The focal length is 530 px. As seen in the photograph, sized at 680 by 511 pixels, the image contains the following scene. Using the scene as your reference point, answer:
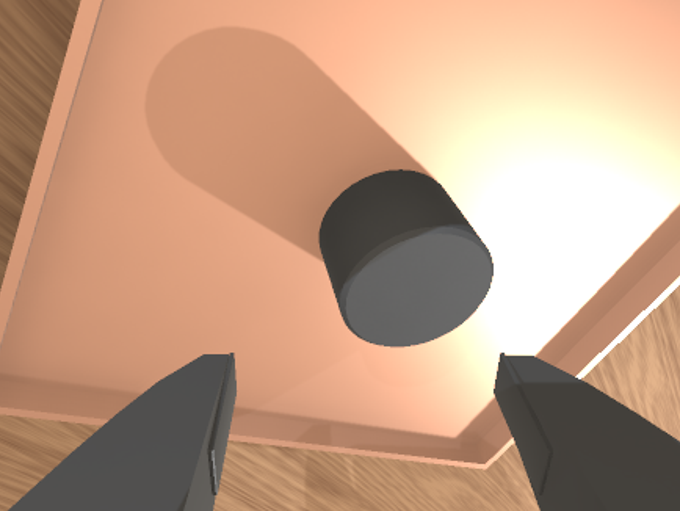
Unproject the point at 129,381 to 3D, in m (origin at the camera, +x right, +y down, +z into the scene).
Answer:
(-0.069, 0.041, 0.175)

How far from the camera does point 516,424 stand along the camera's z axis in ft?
0.313

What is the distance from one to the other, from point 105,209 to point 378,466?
175mm

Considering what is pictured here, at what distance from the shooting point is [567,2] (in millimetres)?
126

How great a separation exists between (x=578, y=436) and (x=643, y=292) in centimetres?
14.1

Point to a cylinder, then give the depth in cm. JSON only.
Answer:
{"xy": [403, 259], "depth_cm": 12.8}

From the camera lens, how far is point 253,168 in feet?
0.444

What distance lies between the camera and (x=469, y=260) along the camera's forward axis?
0.436 feet

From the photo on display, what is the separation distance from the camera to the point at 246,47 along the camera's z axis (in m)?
0.115

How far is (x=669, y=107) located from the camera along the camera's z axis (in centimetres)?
15.4

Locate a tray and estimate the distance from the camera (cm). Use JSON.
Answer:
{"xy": [356, 66], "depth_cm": 12.4}

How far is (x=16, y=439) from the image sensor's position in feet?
0.605

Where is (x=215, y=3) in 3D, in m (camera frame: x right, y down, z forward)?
(-0.026, -0.053, 0.108)

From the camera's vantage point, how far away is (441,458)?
233 mm
